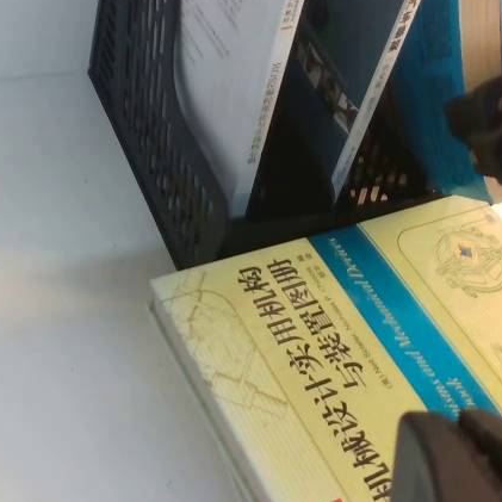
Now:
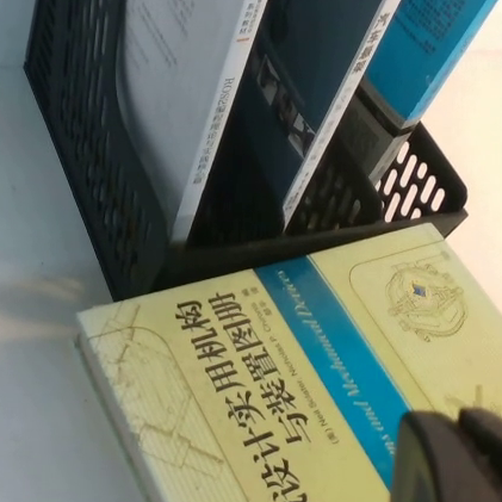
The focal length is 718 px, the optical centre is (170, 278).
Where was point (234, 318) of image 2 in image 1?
[291, 281]
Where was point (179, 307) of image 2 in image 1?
[241, 272]
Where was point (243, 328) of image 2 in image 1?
[300, 289]
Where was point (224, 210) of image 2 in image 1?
[278, 189]
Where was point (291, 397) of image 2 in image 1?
[347, 348]
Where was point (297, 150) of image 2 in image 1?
[342, 127]
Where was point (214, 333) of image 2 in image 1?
[273, 294]
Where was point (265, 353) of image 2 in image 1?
[321, 310]
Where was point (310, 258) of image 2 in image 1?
[360, 226]
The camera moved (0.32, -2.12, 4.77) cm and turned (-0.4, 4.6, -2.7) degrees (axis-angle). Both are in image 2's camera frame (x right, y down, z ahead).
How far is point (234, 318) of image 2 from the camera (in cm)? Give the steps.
Match in image 1: (291, 281)
Lens distortion: small
Without the rotation = (291, 281) rotated by (0.4, -4.6, 2.7) degrees = (232, 280)
Disparity in y = 280 - 318 = -38 px
Pixels from centre = 280 - 278 = 2 px
Depth = (focal length * move down - pixels from centre * move ahead) / disparity = (718 * (-2.12) - 2 * 4.77) / (-38) = (-1522.16 - 9.54) / (-38) = -1531.7 / (-38) = 40.3 cm
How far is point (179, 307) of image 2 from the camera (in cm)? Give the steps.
Match in image 1: (241, 272)
Lens distortion: small
Without the rotation = (241, 272) rotated by (0.4, -4.6, 2.7) degrees = (183, 269)
Disparity in y = 269 - 307 = -38 px
Pixels from centre = 269 - 278 = -9 px
Depth = (focal length * move down - pixels from centre * move ahead) / disparity = (718 * (-2.12) - (-9) * 4.77) / (-38) = (-1522.16 - (-42.93)) / (-38) = -1479.23 / (-38) = 38.9 cm
